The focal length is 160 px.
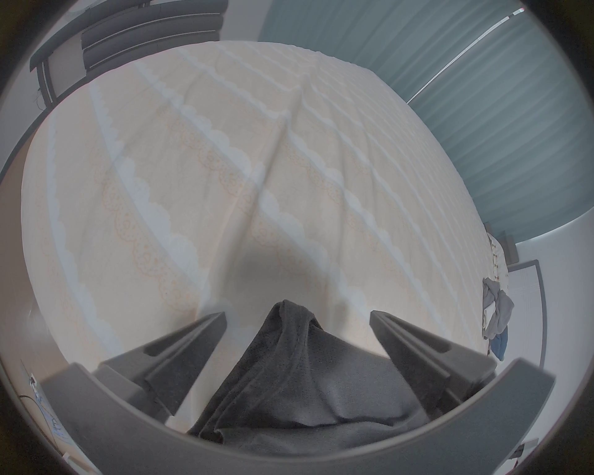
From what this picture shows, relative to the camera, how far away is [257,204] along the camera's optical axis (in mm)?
116

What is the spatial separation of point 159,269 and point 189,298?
26 mm

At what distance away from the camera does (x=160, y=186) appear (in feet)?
0.29

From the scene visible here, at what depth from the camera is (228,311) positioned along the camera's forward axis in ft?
0.29

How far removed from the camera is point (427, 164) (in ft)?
1.11

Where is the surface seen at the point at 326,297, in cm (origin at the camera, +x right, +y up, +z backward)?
(2.4, -4.6, -11.8)

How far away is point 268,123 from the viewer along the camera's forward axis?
146 mm

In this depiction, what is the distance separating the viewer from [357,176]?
0.18 meters

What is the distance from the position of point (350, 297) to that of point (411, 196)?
0.21 m

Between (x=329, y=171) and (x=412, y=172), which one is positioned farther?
(x=412, y=172)

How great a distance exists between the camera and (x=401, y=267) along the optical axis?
0.542 feet

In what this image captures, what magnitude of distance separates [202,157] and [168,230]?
0.208 ft

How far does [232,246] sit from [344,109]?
0.963 ft

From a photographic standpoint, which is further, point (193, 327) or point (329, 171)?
point (329, 171)

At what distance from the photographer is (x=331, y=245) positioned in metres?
0.13

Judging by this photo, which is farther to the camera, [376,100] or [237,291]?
[376,100]

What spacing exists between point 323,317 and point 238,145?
0.16 metres

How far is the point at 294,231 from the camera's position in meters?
0.12

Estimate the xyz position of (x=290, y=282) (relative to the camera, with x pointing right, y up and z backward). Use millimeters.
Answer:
(-4, -32, -111)

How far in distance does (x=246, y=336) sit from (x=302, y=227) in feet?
0.29

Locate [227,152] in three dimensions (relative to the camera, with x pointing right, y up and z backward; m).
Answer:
(-0.056, 0.071, -0.118)

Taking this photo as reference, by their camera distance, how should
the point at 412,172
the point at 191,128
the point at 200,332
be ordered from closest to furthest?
1. the point at 200,332
2. the point at 191,128
3. the point at 412,172

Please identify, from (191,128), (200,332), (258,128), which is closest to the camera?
(200,332)
